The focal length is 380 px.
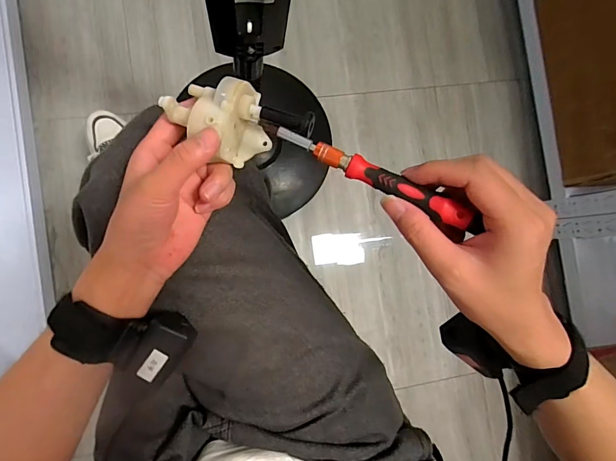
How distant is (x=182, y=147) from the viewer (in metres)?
0.245

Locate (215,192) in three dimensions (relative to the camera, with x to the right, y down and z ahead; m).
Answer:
(-0.070, -0.028, 0.289)

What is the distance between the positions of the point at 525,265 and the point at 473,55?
1.110m

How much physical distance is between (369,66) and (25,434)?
1.045 meters

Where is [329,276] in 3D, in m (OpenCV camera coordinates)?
(0.057, 0.120, 0.998)

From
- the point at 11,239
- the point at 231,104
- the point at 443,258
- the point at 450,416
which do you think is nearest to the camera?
the point at 443,258

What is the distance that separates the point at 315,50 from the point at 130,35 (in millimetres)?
477

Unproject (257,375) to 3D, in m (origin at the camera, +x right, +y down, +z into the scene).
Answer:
(-0.045, 0.131, 0.346)

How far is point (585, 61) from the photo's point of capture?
0.942 metres

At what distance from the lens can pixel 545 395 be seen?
0.274 metres

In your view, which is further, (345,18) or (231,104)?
(345,18)

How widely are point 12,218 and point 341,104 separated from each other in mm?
879

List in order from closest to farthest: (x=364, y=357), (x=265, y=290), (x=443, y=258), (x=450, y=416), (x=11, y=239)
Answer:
1. (x=443, y=258)
2. (x=265, y=290)
3. (x=364, y=357)
4. (x=11, y=239)
5. (x=450, y=416)

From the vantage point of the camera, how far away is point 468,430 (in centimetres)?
104.1

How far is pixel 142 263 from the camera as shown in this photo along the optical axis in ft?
0.907

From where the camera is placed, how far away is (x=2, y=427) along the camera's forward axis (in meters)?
0.250

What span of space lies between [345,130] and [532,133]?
50.9cm

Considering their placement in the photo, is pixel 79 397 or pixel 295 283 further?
pixel 295 283

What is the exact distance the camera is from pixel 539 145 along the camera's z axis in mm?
1022

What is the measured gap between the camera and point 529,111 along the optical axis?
1.050 meters

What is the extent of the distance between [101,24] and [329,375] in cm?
106.0

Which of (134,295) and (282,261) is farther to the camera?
(282,261)

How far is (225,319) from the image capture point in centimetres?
33.0
